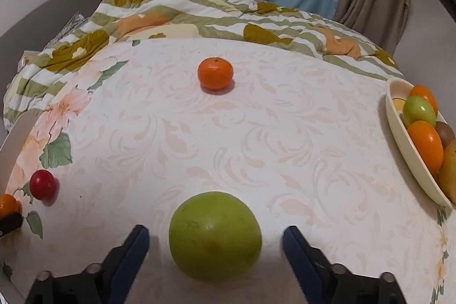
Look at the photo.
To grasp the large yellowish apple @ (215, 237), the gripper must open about 4.8 cm.
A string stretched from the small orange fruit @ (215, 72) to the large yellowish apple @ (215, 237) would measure 15.0 cm.
